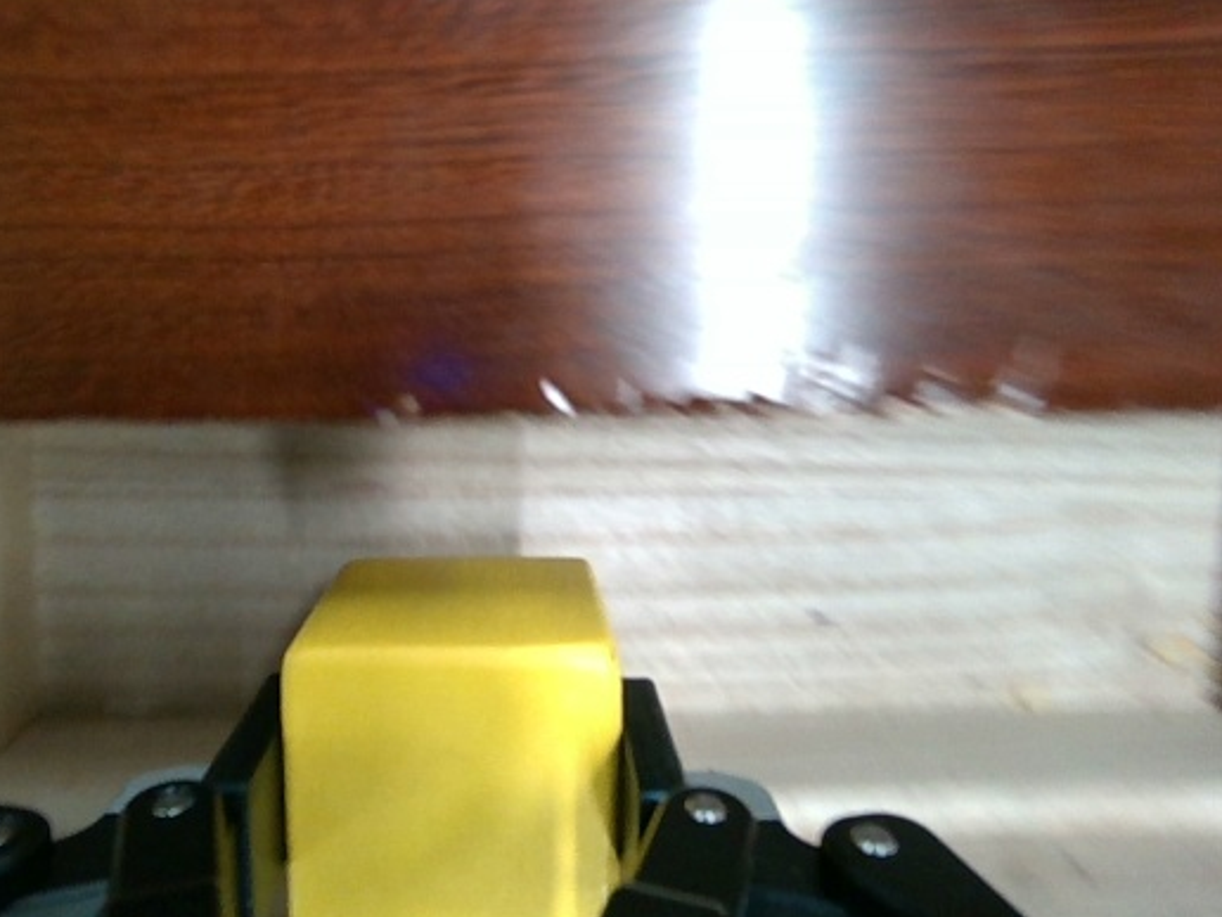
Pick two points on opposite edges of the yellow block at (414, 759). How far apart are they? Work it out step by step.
Real span ≈ 4.8 cm
Opposite edges: (283, 759), (616, 759)
Span in the image = 616 - 283 = 333 px
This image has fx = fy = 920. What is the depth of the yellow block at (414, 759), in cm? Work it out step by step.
Distance = focal length * real span / span in the image = 920 * 4.8 / 333 = 13.3 cm
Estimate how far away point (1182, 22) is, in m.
0.129
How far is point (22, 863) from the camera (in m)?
0.107
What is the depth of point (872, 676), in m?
0.229
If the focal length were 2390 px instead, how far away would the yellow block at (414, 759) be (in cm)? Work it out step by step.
Distance = focal length * real span / span in the image = 2390 * 4.8 / 333 = 34.5 cm
